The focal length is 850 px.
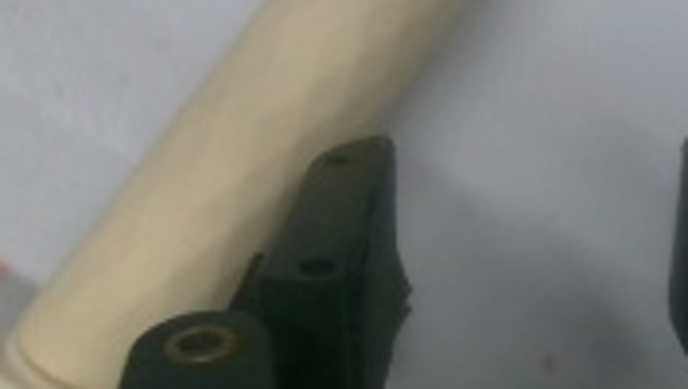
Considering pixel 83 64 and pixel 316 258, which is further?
pixel 83 64

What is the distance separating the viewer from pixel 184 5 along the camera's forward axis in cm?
13.0

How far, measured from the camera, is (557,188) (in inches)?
4.78

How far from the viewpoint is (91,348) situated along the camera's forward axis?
0.303 ft

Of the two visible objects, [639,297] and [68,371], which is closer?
[68,371]

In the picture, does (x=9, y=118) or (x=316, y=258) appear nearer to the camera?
(x=316, y=258)

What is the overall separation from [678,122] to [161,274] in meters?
0.08

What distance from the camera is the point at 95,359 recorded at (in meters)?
0.09

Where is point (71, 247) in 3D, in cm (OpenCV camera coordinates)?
(-3.5, 0.7, 11.8)

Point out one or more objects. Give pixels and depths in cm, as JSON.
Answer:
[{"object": "handle", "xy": [363, 33], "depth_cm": 11.4}]

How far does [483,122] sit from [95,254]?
56mm

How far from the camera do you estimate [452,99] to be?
12.6 centimetres

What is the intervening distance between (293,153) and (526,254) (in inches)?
1.55

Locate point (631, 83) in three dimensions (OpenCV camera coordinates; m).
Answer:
(0.045, -0.017, 0.127)

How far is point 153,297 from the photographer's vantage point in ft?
0.31

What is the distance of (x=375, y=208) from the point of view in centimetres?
8.5

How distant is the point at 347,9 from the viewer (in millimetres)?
114
